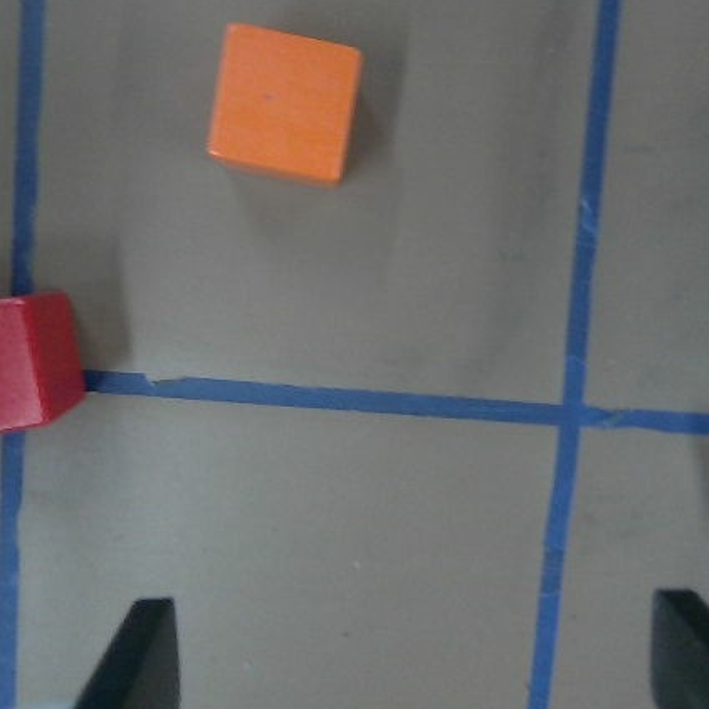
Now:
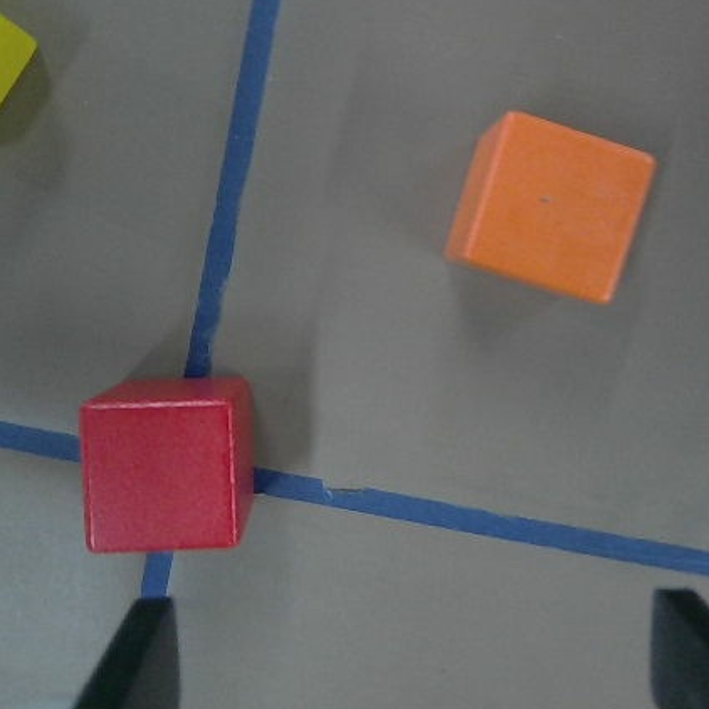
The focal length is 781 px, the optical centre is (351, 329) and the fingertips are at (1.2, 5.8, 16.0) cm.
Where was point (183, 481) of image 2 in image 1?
out of view
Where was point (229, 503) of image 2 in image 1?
[37, 387]
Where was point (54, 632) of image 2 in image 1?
out of view
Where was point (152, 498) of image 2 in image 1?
out of view
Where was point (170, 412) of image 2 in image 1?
out of view
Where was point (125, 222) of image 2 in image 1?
out of view
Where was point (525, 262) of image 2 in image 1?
[260, 152]
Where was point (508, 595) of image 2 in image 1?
[320, 457]
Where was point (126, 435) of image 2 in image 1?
out of view
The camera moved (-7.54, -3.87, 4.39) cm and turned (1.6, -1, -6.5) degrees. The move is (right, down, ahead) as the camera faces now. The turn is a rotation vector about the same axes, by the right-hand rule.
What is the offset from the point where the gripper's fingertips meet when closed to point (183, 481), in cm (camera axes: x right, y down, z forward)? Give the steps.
Same point in image 1: out of view, so can't triangulate
Depth ≈ 24.7 cm
Right of the camera = (x - centre x) · depth / focal length = (183 - 351) · 24.7 / 781 = -5.3 cm
Down from the camera = (y - centre y) · depth / focal length = (481 - 329) · 24.7 / 781 = 4.8 cm
From the fingertips = (right, down, depth) - fingertips = (-5.3, 4.8, 24.7) - (1.2, 5.8, 16.0) = (-6.5, -1.0, 8.7) cm
If I closed now, would that point be between the fingertips? no
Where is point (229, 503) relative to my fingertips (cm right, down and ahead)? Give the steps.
Same point in image 1: (37, 387)
Lens distortion: small
Corrected for the turn = (37, 387) rotated by (-1.6, 1, 6.5) degrees = (46, 373)
Parallax in x = 46 - 229 = -183 px
Pixels from centre = 46 - 351 = -305 px
Depth = (focal length · move right - pixels from centre · move ahead) / parallax = (781 · (-7.54) - (-305) · 4.39) / (-183) = (-5888.74 - (-1338.95)) / (-183) = -4549.79 / (-183) = 24.9 cm
Right of the camera = (x - centre x) · depth / focal length = (229 - 351) · 24.9 / 781 = -3.9 cm
Down from the camera = (y - centre y) · depth / focal length = (503 - 329) · 24.9 / 781 = 5.5 cm
From the fingertips = (right, down, depth) - fingertips = (-3.9, 5.5, 24.9) - (1.2, 5.8, 16.0) = (-5.1, -0.3, 8.9) cm
If I closed now, would that point be between the fingertips? no
